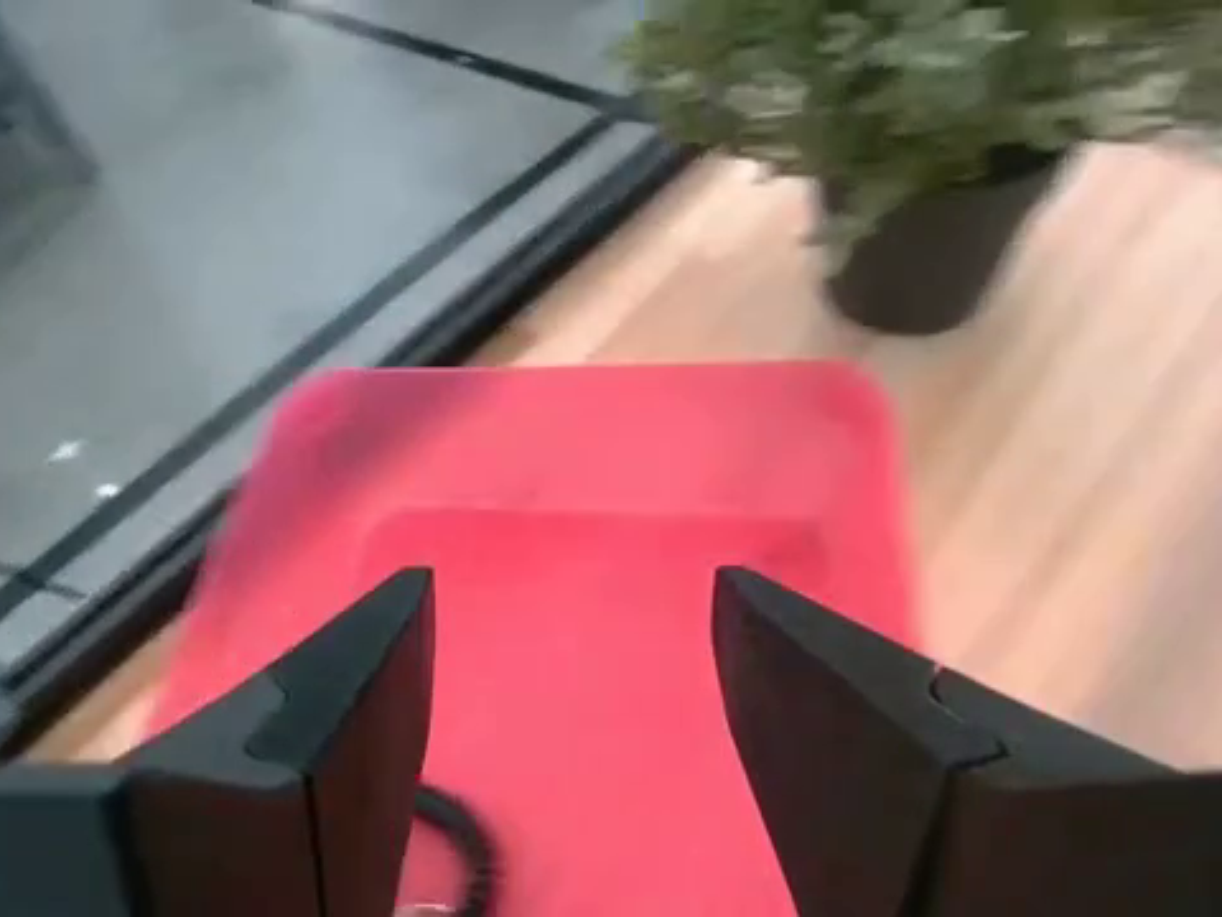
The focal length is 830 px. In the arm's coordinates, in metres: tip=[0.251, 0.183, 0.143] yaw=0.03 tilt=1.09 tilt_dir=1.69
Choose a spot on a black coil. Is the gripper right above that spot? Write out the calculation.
Black coil: pixel (454, 854)
Going straight down, the gripper lands at: (649, 914)
Error right in the image ≈ -0.054 m
Error up in the image ≈ 0.017 m
Image right, in the arm's axes = (cos(yaw), sin(yaw)) = (cos(0.03), sin(0.03)) = (1.000, 0.030)
Image up, in the arm's axes = (-sin(yaw), cos(yaw)) = (-0.030, 1.000)
Move = error right × image right + error up × image up = -0.054 × (1.000, 0.030) + 0.017 × (-0.030, 1.000) = (-0.055, 0.015) m
Goal = tip + move = (0.251, 0.183) + (-0.055, 0.015) = (0.196, 0.198) m
Distance to move = √((-0.055)² + 0.015²) = 0.057 m
Lined up (within 0.02 m)? 0.057 ≥ 0.02, so no
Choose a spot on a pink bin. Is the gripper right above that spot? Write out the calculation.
Pink bin: pixel (574, 485)
Going straight down, the gripper lands at: (649, 914)
Error right in the image ≈ -0.010 m
Error up in the image ≈ 0.138 m
Image right, in the arm's axes = (cos(yaw), sin(yaw)) = (cos(0.03), sin(0.03)) = (1.000, 0.030)
Image up, in the arm's axes = (-sin(yaw), cos(yaw)) = (-0.030, 1.000)
Move = error right × image right + error up × image up = -0.010 × (1.000, 0.030) + 0.138 × (-0.030, 1.000) = (-0.014, 0.138) m
Goal = tip + move = (0.251, 0.183) + (-0.014, 0.138) = (0.237, 0.321) m
Distance to move = √((-0.014)² + 0.138²) = 0.139 m
Lined up (within 0.02 m)? 0.139 ≥ 0.02, so no
